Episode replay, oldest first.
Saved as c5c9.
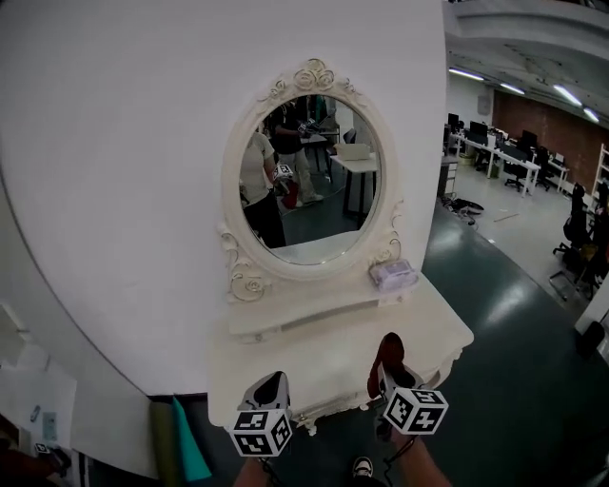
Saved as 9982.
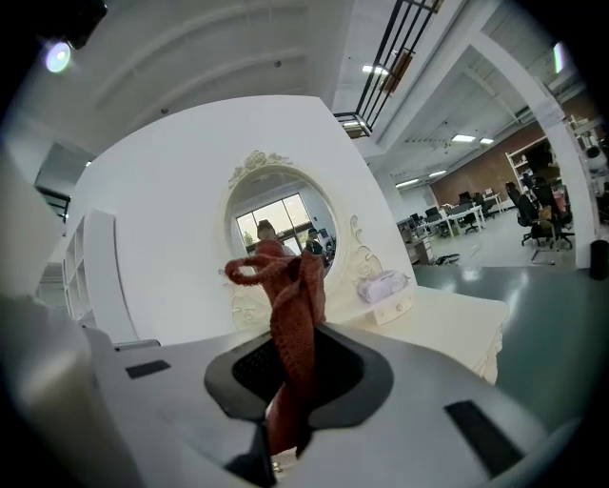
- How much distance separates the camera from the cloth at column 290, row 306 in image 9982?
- I'd estimate 9.0 cm.
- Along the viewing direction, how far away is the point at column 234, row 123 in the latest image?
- 59.4 cm or so.
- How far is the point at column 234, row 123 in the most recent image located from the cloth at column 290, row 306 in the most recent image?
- Roughly 94.7 cm in a straight line.
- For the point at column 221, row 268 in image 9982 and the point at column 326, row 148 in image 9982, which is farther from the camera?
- That's the point at column 326, row 148 in image 9982.
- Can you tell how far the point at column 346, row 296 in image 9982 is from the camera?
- Roughly 53.2 cm from the viewpoint.
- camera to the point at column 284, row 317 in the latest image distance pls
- I'd say 8.5 cm.
